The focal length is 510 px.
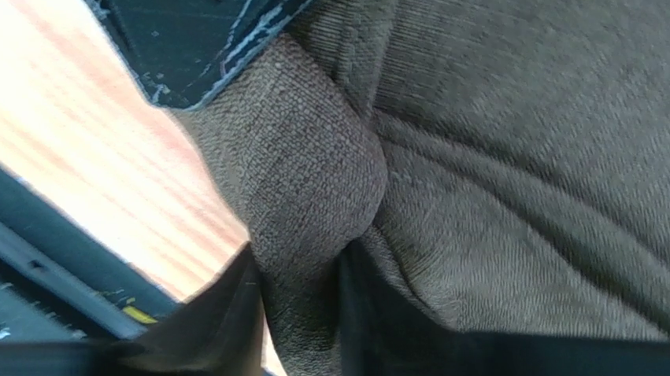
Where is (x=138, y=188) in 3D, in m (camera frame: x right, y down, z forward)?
(-0.058, 0.000, 0.145)

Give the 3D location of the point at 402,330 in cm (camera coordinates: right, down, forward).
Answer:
(1.1, 2.3, 8.1)

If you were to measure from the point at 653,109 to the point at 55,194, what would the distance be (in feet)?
0.551

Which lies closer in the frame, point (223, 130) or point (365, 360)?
point (365, 360)

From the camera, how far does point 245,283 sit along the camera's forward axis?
4.23 inches

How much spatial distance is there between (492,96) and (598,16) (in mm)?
30

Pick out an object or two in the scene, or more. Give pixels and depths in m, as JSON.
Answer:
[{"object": "napkin", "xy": [605, 87], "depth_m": 0.134}, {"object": "cloth", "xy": [305, 288], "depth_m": 0.124}]

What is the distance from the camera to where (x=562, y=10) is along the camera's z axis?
0.405 ft

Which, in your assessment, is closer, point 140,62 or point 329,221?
point 140,62

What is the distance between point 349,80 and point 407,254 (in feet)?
0.180

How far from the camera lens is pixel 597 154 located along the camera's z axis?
142 mm

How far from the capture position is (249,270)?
0.382ft

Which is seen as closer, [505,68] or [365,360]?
[365,360]

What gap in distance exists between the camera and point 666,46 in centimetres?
13.0

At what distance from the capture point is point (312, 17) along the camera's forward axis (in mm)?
117

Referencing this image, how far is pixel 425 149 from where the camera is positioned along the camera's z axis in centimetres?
13.7

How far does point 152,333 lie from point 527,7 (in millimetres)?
109

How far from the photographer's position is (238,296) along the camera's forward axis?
98 mm
